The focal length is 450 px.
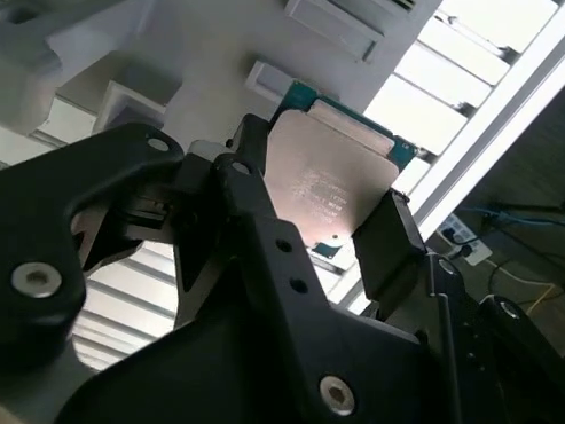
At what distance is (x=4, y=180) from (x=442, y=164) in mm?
286

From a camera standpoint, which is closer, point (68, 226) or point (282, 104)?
point (68, 226)

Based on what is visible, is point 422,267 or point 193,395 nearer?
point 193,395

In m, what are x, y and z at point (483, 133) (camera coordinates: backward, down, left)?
(-0.296, -0.052, -0.133)

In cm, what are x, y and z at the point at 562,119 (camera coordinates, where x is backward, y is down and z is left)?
(-111.4, -23.3, -70.6)

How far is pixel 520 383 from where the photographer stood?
0.10m

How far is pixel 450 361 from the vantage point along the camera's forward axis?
0.08 m

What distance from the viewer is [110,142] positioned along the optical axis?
9.6 centimetres

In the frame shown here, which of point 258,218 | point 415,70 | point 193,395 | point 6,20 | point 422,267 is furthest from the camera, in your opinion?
point 415,70

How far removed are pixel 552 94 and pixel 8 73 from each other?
0.29m

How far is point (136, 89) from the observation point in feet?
0.82

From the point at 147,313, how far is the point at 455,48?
1.074 ft

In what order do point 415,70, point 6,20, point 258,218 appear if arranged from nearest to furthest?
point 258,218 < point 6,20 < point 415,70

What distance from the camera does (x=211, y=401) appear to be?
62 mm

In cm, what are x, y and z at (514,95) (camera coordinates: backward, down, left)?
(-28.0, -7.4, -14.7)

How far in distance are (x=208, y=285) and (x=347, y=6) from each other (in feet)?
0.69

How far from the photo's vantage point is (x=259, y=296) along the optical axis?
76 mm

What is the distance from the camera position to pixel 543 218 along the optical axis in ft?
3.97

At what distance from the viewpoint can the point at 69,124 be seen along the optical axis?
0.31 meters

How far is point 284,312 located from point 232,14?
0.752 ft

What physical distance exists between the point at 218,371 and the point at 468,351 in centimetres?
4.8

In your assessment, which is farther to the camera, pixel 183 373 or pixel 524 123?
pixel 524 123

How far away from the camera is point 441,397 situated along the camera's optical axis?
0.07 meters
